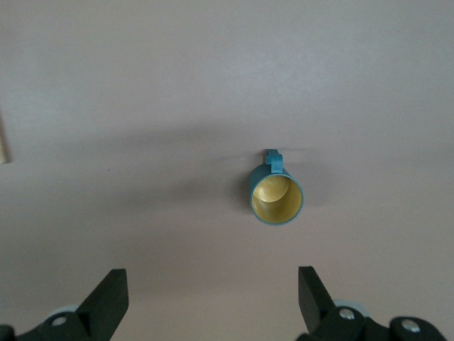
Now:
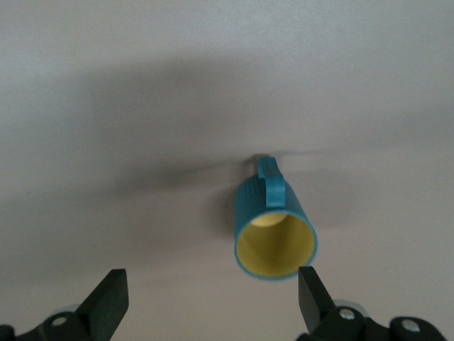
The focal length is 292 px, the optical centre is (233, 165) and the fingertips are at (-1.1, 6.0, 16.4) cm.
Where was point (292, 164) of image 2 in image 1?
[288, 157]
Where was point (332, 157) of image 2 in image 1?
[316, 153]
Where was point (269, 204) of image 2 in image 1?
[273, 171]
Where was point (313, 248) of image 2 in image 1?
[300, 202]
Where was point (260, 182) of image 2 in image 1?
[267, 165]
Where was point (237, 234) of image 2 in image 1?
[252, 189]
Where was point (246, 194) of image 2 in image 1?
[257, 171]
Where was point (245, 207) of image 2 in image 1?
[257, 175]
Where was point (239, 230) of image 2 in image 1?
[254, 186]
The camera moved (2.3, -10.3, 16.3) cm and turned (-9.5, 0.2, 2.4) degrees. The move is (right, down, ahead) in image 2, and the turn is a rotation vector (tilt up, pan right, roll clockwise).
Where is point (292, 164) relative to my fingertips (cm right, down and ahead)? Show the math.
In image 1: (288, 157)
Lens distortion: small
Corrected for the turn = (288, 157) rotated by (9.5, -0.2, -2.4) degrees = (287, 106)
Parallax in y = 106 - 164 = -58 px
Pixels from centre = 106 - 165 = -59 px
Depth = (focal length × move down - pixels from centre × move ahead) / parallax = (292 × (-10.3) - (-59) × 16.3) / (-58) = (-3007.6 - (-961.7)) / (-58) = -2045.9 / (-58) = 35.3 cm
Right of the camera = (x - centre x) × depth / focal length = (292 - 233) × 35.3 / 292 = 7.1 cm
Down from the camera = (y - centre y) × depth / focal length = (164 - 165) × 35.3 / 292 = -0.1 cm
From the fingertips = (right, down, depth) - fingertips = (7.1, -0.1, 35.3) - (-1.1, 6.0, 16.4) = (8.2, -6.1, 18.9) cm
Would closing now pinch that exact spot? no
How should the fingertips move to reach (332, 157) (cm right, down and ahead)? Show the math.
In image 1: (316, 153)
Lens distortion: small
Corrected for the turn = (316, 153) rotated by (9.5, -0.2, -2.4) degrees = (315, 100)
Parallax in y = 100 - 157 = -57 px
Pixels from centre = 100 - 165 = -65 px
Depth = (focal length × move down - pixels from centre × move ahead) / parallax = (292 × (-10.3) - (-65) × 16.3) / (-57) = (-3007.6 - (-1059.5)) / (-57) = -1948.1 / (-57) = 34.2 cm
Right of the camera = (x - centre x) × depth / focal length = (332 - 233) × 34.2 / 292 = 11.6 cm
Down from the camera = (y - centre y) × depth / focal length = (157 - 165) × 34.2 / 292 = -0.9 cm
From the fingertips = (right, down, depth) - fingertips = (11.6, -0.9, 34.2) - (-1.1, 6.0, 16.4) = (12.7, -6.9, 17.8) cm
Would closing now pinch that exact spot? no
